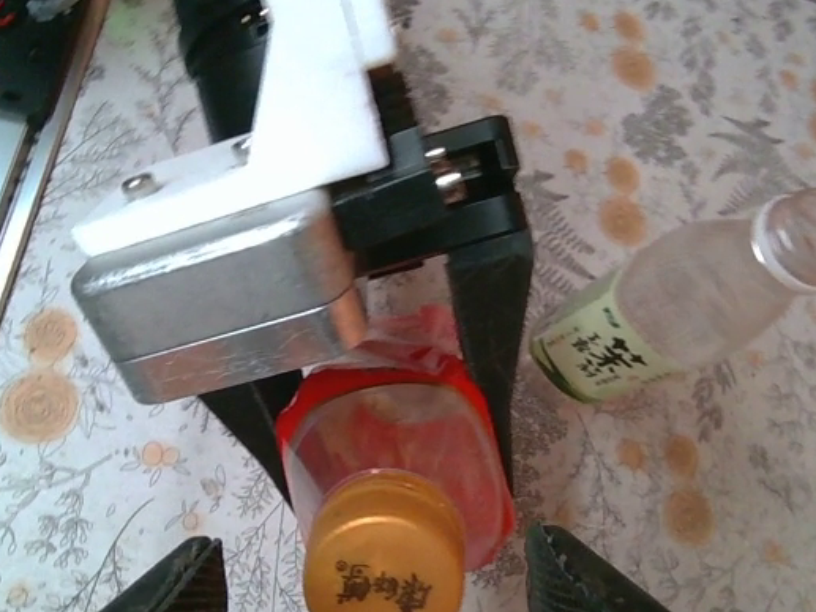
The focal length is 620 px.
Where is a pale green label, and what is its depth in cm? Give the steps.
Position in the image: (594, 355)
Edges: (567, 301), (625, 391)
Apparent size = sqrt((625 - 567)**2 + (391 - 301)**2) = 107 px
Actual size ~ 5.8 cm
Depth = focal length * actual size / apparent size = 620 * 5.8 / 107 = 33.6 cm
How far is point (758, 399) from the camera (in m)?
0.445
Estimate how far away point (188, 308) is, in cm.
9.0
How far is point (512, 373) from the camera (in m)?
0.156
